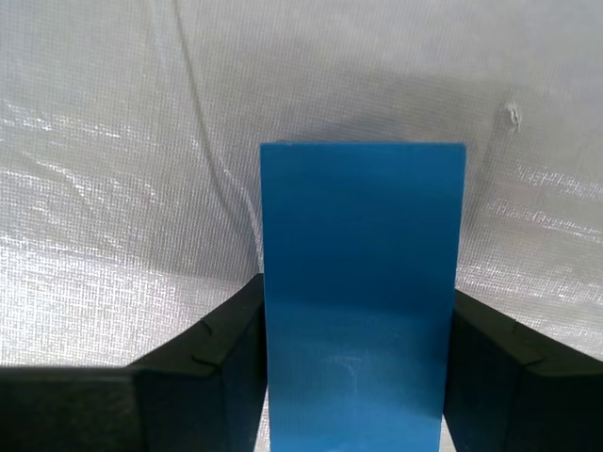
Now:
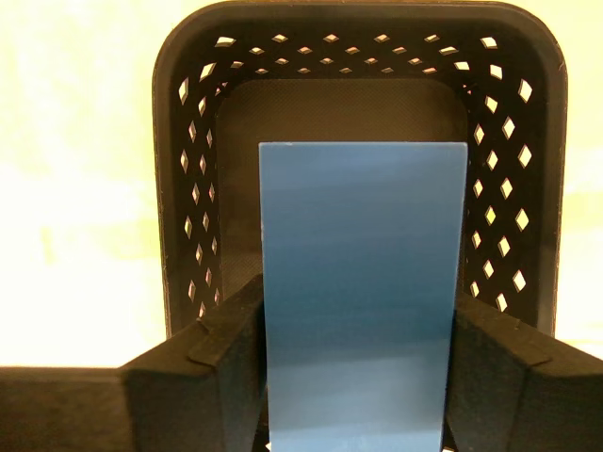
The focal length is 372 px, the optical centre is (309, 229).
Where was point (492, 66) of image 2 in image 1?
out of view
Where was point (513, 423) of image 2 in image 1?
on the gripper
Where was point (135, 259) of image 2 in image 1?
out of view
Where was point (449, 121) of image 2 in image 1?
out of view
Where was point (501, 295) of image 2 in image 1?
out of view
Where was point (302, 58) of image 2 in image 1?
out of view
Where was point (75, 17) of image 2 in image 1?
out of view
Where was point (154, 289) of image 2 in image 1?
out of view
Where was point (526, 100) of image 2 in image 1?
out of view
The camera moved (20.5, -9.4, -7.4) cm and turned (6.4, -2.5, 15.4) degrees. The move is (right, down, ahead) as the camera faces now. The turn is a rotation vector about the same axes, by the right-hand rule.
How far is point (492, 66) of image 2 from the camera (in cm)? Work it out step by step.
Same point in image 1: out of view, so can't triangulate
Depth ≈ 14.3 cm
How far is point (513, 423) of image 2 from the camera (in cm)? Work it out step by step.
Same point in image 1: it moves with the camera, so can't triangulate
Depth ≈ 6.3 cm
